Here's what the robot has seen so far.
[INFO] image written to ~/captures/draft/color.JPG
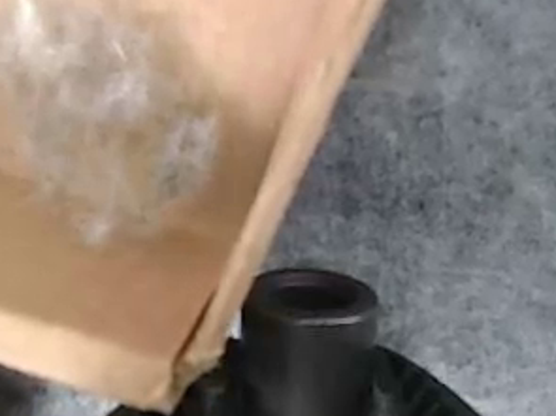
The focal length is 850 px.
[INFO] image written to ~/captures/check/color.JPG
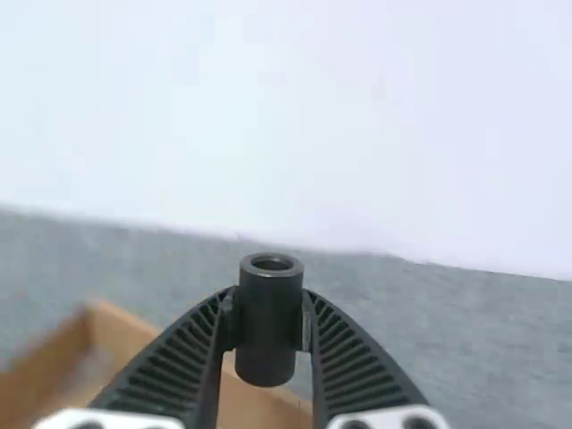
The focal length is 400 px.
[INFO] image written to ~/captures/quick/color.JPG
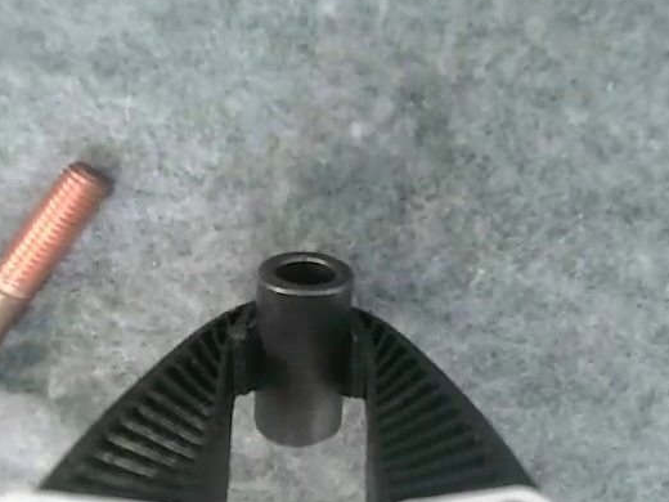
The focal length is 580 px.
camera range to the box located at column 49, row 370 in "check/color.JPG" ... 19.2 cm
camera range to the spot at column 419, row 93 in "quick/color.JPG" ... 11.9 cm
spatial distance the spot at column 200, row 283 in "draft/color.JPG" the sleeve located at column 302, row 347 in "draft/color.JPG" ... 1.5 cm
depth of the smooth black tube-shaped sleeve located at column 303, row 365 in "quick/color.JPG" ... 11.0 cm
